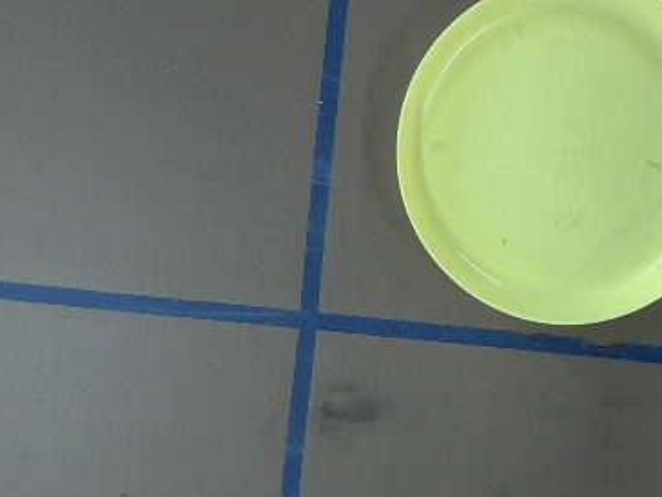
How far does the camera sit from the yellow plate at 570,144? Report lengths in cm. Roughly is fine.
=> about 44 centimetres
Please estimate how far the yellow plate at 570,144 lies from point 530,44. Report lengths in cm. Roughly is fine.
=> about 6 centimetres
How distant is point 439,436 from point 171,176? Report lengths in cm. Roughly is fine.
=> about 21 centimetres
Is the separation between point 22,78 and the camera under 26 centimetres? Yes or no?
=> no
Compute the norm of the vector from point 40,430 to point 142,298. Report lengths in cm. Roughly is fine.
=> about 9 centimetres
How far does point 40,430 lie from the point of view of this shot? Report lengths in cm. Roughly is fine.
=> about 49 centimetres
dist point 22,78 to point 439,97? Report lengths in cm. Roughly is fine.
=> about 22 centimetres
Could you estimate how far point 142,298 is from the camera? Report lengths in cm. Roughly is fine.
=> about 48 centimetres
